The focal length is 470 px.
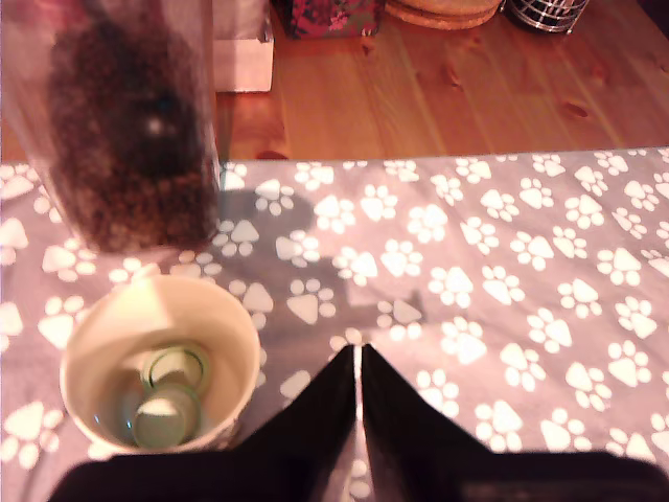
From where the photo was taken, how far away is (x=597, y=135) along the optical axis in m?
0.47

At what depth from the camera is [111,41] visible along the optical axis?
0.624 ft

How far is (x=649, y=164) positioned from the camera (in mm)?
455

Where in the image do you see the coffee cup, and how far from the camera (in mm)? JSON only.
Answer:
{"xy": [158, 365], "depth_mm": 268}

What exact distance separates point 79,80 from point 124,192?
2.97 inches

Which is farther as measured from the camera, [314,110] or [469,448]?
[314,110]

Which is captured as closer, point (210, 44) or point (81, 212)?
point (210, 44)

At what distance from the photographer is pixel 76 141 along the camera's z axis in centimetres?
22.8

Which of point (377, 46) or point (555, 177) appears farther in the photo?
point (377, 46)

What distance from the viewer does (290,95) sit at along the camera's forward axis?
1.407ft

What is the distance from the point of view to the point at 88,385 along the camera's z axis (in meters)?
0.21

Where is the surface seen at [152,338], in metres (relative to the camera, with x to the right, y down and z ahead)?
(-0.101, 0.045, 0.258)

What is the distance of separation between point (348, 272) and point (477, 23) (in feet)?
1.21

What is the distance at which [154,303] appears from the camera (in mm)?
236

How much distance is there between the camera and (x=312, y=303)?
313mm

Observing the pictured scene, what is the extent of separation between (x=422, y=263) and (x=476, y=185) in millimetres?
100

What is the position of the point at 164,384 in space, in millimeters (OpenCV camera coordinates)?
(-96, 71, 262)

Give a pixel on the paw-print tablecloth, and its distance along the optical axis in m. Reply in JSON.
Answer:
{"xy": [503, 261], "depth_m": 0.364}

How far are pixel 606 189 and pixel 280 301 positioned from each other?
1.036ft
